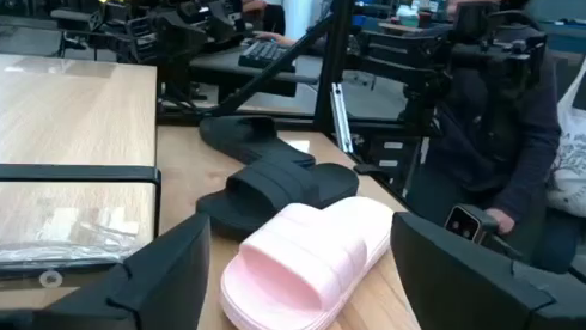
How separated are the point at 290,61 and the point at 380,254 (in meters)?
0.433

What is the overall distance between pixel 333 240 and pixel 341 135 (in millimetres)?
403

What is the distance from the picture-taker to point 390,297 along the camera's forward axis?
14.31 inches

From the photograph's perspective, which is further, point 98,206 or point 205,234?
point 98,206

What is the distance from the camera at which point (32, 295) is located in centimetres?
14.0

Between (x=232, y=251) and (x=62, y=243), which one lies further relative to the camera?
(x=232, y=251)

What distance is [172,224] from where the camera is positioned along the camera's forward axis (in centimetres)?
41.1

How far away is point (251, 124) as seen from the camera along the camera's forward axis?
0.664 metres

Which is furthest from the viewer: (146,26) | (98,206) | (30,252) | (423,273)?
(146,26)

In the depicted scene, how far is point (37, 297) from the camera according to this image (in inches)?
5.53

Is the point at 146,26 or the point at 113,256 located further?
the point at 146,26

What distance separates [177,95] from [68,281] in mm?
645

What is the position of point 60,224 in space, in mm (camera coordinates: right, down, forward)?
(-97, 25, 155)

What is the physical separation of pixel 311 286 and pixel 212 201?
6.83 inches

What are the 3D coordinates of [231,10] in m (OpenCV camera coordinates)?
(-0.098, -0.246, 0.603)

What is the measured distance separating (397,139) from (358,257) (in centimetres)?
52.6

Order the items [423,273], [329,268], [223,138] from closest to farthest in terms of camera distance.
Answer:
[423,273], [329,268], [223,138]

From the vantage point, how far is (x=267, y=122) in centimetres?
66.1

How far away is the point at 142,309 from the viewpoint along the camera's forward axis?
0.193ft

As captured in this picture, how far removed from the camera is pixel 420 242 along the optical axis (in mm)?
92

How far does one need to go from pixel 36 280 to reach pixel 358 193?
1.501 ft

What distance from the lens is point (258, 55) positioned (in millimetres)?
1017

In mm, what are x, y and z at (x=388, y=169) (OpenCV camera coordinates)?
(203, 8, 852)
